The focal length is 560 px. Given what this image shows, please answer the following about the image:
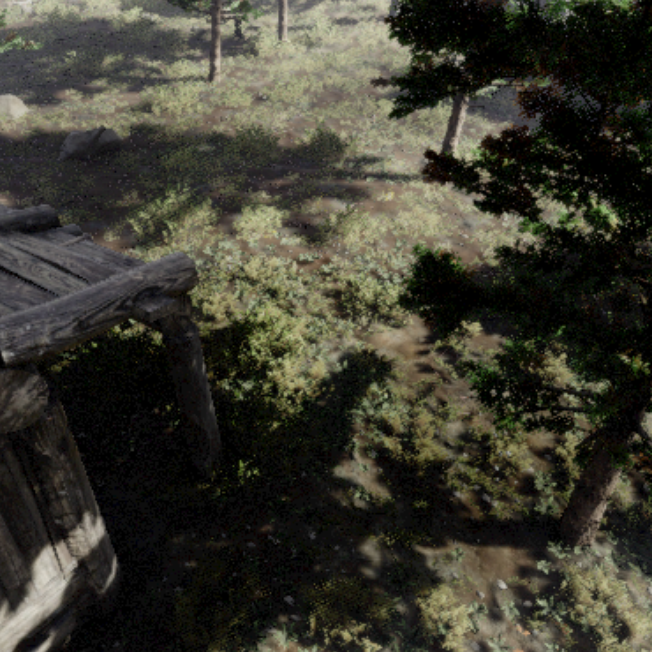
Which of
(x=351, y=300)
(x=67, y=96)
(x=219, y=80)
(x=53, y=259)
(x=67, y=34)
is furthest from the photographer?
(x=67, y=34)

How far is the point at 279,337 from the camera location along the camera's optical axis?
31.1 ft

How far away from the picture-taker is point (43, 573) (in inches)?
207

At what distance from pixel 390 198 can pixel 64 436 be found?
11.4 meters

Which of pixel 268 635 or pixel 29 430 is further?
pixel 268 635

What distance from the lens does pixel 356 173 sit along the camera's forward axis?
51.2ft

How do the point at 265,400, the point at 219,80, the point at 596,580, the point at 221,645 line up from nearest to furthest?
1. the point at 221,645
2. the point at 596,580
3. the point at 265,400
4. the point at 219,80

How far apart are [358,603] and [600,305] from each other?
15.5 ft

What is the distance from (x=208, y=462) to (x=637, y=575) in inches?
212

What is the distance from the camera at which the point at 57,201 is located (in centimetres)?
1334

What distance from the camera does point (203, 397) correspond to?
6.81m

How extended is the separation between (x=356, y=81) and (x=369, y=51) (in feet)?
11.7

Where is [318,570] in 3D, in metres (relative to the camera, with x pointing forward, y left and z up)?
(6.98, 0.15, -2.92)

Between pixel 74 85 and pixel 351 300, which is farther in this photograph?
pixel 74 85

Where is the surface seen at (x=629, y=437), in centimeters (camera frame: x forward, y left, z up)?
(686, -327, -121)

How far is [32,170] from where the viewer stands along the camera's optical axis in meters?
14.3

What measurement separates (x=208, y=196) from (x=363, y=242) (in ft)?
12.7

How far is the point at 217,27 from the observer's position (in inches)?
773

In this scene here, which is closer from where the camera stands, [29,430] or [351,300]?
[29,430]

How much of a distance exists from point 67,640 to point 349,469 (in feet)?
13.4

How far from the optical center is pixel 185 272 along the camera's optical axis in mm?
5829

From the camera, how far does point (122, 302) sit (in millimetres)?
5029

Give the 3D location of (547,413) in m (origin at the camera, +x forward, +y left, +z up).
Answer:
(9.60, -3.39, -1.34)
